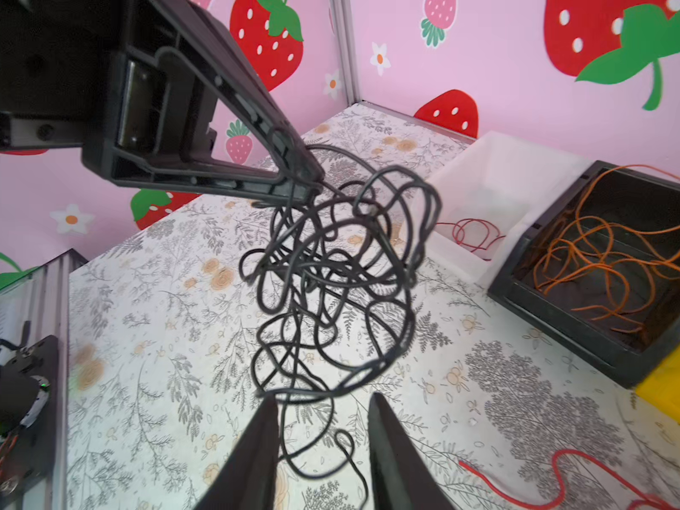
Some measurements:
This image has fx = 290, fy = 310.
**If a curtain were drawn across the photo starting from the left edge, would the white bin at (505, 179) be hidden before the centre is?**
No.

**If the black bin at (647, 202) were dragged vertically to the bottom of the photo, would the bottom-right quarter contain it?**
Yes.

